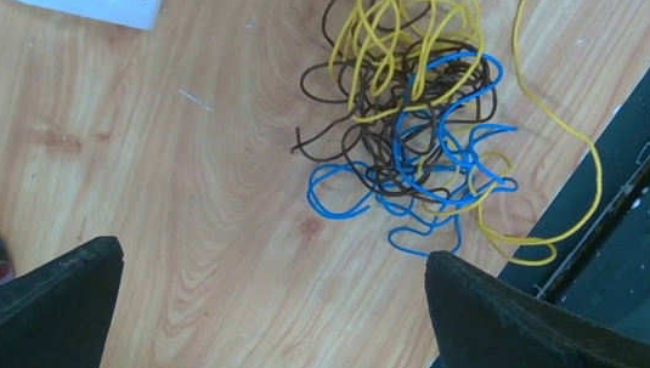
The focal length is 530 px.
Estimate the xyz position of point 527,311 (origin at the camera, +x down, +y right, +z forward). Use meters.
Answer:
(0.023, 0.037, 0.100)

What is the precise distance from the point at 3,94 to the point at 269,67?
0.172 m

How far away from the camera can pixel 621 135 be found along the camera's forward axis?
1.020ft

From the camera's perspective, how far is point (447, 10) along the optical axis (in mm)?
283

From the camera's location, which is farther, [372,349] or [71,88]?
[372,349]

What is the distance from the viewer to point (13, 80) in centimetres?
30.9

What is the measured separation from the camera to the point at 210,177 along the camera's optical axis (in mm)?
322

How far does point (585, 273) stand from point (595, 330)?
0.261 m

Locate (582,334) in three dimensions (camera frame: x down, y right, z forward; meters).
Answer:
(0.025, 0.042, 0.089)

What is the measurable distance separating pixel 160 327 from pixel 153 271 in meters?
0.045

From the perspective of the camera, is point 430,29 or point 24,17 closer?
point 430,29

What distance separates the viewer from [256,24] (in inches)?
11.43

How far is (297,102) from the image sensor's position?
304 millimetres

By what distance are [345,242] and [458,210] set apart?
7.0 cm

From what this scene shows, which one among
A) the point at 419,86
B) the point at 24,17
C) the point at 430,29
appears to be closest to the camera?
the point at 419,86

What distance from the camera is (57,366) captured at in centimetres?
10.2

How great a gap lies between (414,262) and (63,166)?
0.765ft

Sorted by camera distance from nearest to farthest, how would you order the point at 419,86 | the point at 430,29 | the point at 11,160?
1. the point at 419,86
2. the point at 430,29
3. the point at 11,160

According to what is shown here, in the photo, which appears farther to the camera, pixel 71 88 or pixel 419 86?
pixel 71 88

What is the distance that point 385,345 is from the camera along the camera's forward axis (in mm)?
354

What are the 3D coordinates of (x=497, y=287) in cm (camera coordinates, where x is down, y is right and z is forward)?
(2.2, 3.6, 11.3)

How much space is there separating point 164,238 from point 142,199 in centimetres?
3.0

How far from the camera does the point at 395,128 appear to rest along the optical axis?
0.883ft
